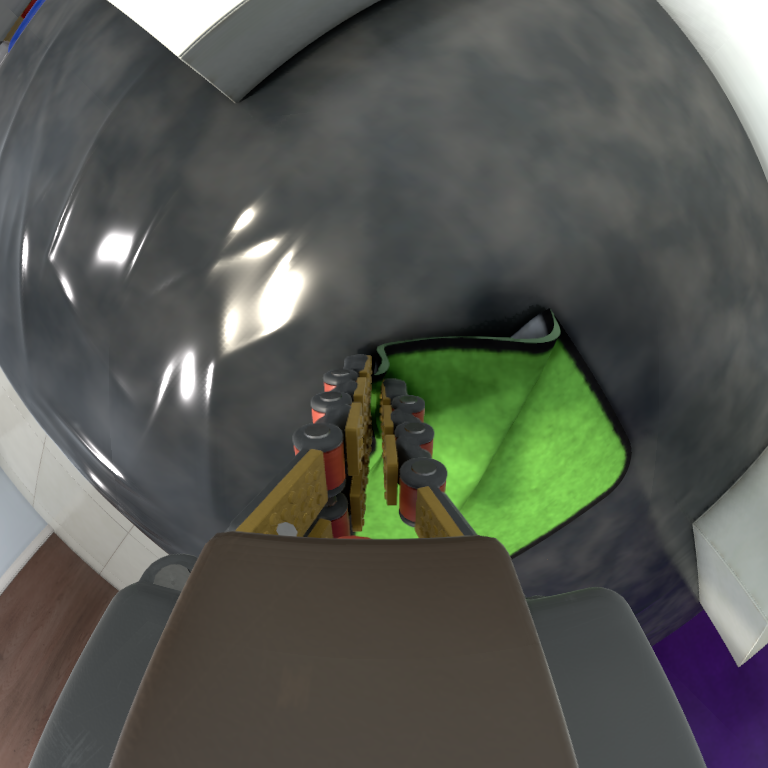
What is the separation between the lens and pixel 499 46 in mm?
119

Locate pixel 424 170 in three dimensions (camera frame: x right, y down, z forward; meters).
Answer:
(0.020, -0.105, 0.150)

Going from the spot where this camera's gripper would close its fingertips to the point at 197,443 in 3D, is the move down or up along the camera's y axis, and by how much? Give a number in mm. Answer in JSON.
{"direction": "down", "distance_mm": 27}

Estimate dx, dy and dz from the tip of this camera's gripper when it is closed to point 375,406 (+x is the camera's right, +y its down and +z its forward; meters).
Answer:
(0.000, -0.001, 0.007)

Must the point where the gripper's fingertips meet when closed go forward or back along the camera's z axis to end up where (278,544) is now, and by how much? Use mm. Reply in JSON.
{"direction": "back", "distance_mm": 138}

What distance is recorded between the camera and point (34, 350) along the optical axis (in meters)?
0.187

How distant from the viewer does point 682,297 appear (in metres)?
0.166

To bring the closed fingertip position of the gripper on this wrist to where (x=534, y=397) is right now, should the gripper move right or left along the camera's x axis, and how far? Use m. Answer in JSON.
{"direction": "right", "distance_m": 0.090}

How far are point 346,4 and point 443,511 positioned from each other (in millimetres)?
230

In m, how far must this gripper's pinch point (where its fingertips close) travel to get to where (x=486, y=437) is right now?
0.060

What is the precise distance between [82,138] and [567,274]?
0.324 meters

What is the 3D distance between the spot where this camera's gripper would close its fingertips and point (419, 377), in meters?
0.031

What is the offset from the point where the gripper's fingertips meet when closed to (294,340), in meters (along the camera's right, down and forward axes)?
(-0.044, -0.036, 0.015)

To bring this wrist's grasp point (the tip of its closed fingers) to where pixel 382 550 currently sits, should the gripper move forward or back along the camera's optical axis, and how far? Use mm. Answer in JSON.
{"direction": "back", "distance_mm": 138}

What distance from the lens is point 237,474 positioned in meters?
0.218

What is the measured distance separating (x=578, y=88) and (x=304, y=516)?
9.52 inches

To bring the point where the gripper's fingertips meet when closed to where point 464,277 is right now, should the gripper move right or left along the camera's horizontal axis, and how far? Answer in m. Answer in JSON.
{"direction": "right", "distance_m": 0.045}

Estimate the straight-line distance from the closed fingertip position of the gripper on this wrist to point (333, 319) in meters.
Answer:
0.052

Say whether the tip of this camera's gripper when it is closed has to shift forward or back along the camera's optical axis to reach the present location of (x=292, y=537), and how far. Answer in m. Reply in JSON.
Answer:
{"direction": "back", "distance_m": 0.137}

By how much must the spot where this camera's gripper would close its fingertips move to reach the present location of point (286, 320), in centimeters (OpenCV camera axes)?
(-4.8, -4.6, 1.1)
